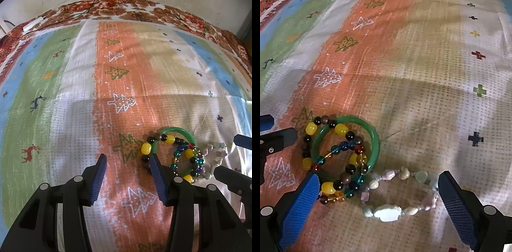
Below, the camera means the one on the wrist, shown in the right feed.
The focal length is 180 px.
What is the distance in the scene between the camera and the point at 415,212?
0.454ft

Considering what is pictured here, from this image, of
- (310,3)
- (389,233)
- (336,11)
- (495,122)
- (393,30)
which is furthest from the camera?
(310,3)

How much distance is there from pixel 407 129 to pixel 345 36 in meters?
0.191

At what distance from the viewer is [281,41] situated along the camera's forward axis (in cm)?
29.0

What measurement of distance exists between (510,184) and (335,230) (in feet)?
0.558

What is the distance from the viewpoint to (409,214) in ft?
0.455

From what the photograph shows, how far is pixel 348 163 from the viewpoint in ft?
0.556

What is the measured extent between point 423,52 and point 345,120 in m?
0.132

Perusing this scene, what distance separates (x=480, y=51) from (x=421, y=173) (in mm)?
183

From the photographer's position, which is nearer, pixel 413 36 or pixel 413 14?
pixel 413 36

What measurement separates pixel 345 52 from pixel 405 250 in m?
0.255

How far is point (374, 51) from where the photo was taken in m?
0.229

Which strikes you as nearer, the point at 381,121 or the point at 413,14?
the point at 381,121

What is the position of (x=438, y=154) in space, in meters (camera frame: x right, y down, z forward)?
(0.049, 0.026, 0.158)

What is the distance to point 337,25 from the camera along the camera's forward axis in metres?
0.279

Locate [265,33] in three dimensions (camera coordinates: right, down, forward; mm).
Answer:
(-305, -238, 329)

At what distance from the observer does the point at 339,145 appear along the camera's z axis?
16.9cm

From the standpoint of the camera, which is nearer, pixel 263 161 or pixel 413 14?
pixel 263 161

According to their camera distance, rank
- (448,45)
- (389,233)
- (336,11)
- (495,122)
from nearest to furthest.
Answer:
(389,233)
(495,122)
(448,45)
(336,11)

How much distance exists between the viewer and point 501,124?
0.157 m

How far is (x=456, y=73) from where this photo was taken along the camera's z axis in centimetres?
19.2

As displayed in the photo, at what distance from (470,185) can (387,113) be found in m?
0.109

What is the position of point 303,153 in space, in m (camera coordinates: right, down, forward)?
(-0.089, 0.030, 0.177)
